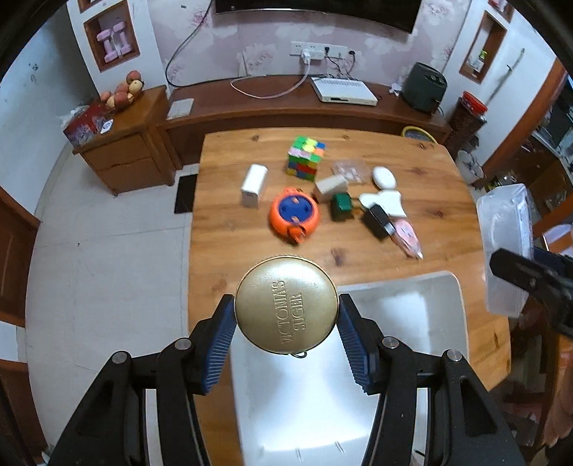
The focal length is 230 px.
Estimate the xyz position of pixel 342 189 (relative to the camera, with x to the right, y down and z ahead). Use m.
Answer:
(0.095, -0.074, 0.371)

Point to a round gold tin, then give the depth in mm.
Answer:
(285, 303), 101 mm

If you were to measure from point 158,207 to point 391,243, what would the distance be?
117.7 centimetres

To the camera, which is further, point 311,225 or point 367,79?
point 367,79

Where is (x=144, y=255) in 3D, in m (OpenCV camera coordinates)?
(-0.723, 0.107, 0.992)

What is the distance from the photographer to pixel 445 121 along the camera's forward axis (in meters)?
1.098

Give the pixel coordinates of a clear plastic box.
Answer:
(503, 221)

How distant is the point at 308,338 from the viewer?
100mm

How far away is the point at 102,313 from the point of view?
0.833m

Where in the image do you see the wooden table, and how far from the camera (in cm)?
(450,201), 42.3 cm

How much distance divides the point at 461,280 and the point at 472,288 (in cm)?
3.9

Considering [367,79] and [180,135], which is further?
[367,79]

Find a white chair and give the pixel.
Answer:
[343, 363]

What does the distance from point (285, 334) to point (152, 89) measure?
136.5cm

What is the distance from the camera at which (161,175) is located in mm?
1100

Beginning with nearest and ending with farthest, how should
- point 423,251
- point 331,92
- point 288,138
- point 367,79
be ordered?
1. point 423,251
2. point 288,138
3. point 331,92
4. point 367,79

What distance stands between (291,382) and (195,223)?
0.288 m

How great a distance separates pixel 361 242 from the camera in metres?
0.362

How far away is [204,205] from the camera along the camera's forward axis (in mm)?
374

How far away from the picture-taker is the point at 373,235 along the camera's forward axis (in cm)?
37.0

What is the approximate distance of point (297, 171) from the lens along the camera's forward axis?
39.7 cm
